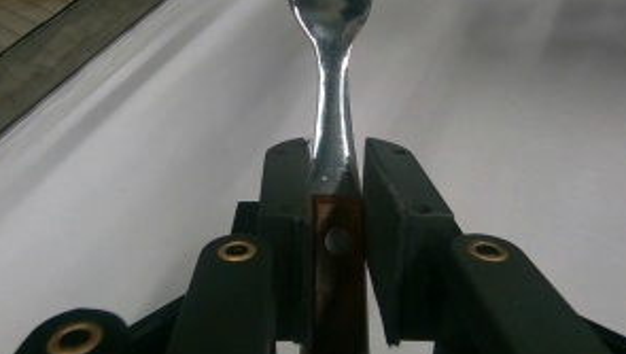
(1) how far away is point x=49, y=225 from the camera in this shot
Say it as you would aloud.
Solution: Seventeen centimetres
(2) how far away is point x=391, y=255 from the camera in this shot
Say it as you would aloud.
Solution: Eight centimetres
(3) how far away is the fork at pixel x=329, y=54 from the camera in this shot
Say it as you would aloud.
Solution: Eleven centimetres
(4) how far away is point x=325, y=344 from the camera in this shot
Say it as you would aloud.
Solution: Eight centimetres
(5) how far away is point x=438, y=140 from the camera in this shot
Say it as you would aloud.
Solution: Twenty centimetres
